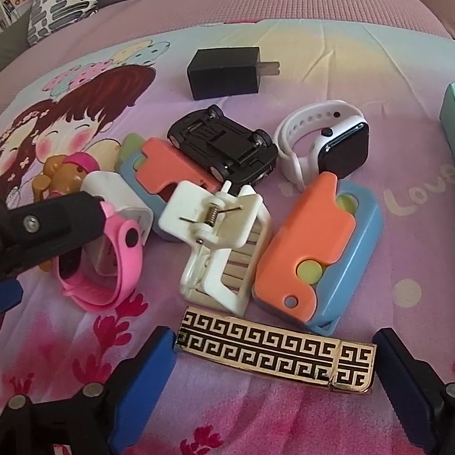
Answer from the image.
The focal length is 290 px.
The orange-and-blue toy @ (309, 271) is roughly 4.0 cm across.
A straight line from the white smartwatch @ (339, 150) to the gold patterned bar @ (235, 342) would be 10.0 cm long.
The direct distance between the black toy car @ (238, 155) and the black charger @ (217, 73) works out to 9.3 cm.
